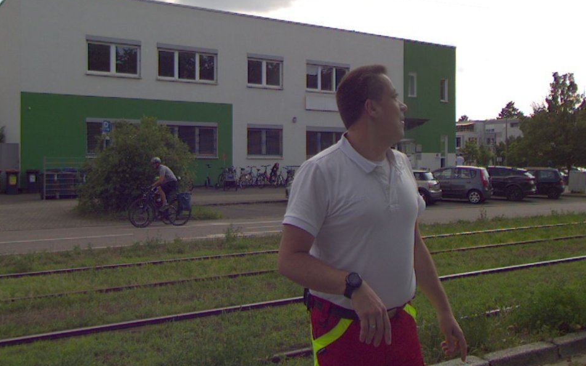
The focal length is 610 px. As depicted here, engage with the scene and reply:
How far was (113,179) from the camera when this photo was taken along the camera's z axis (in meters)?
17.4

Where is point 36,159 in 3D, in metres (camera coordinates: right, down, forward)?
(-11.72, -1.02, 26.79)

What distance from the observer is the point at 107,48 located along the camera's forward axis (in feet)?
94.4

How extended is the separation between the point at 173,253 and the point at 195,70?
927 inches

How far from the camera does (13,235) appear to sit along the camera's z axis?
1226cm

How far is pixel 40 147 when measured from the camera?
2690 centimetres

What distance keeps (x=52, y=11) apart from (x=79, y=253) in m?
21.6

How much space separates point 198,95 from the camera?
31.6 metres

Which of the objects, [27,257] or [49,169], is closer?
[27,257]

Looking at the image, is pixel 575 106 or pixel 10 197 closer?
pixel 10 197

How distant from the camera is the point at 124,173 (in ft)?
59.1

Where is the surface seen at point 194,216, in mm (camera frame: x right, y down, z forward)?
(-2682, 852, 16206)

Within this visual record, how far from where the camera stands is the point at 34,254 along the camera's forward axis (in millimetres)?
8696

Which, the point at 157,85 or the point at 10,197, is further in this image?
the point at 157,85

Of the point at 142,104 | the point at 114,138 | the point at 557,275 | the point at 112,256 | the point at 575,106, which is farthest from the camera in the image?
the point at 575,106

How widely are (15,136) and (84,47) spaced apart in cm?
517

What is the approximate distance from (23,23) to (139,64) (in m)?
5.71

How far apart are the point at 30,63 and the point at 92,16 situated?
147 inches

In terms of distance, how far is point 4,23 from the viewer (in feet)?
92.3

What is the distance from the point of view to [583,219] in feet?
47.1

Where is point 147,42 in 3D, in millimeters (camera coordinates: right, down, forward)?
(-7359, -6821, 29821)

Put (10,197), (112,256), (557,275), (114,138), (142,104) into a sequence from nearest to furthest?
(557,275) < (112,256) < (114,138) < (10,197) < (142,104)

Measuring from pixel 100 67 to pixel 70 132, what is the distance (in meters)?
3.37
